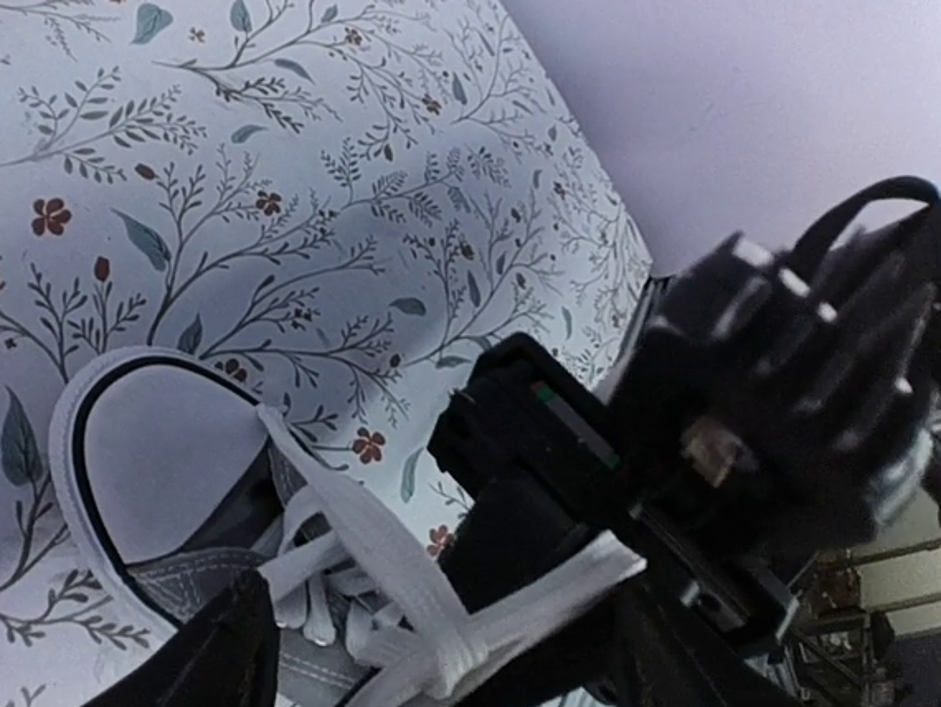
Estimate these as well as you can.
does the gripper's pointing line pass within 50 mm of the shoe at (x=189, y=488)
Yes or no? No.
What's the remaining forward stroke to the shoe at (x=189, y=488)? The shoe at (x=189, y=488): 48 mm.
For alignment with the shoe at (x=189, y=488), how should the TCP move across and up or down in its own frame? It's 73 mm to the left and 21 mm down.
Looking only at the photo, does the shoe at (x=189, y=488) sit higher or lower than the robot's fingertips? In the photo, the shoe at (x=189, y=488) appears higher than the robot's fingertips.
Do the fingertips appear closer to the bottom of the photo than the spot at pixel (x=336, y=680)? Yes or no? No.
